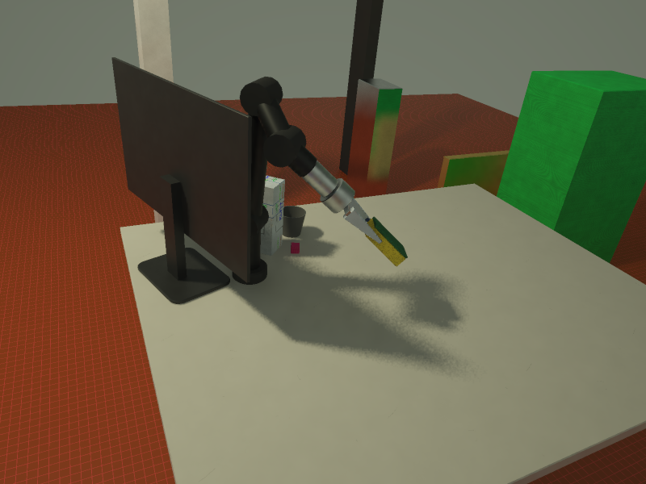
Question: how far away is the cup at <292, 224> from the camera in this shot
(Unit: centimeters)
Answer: Roughly 150 centimetres from the viewpoint.

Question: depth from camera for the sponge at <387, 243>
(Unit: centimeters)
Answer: Approximately 114 centimetres.

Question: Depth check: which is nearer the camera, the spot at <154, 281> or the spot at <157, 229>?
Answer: The closer one is the spot at <154, 281>.

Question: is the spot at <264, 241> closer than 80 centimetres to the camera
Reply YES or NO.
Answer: NO

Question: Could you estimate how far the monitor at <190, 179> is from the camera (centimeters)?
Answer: Depth: 111 centimetres.

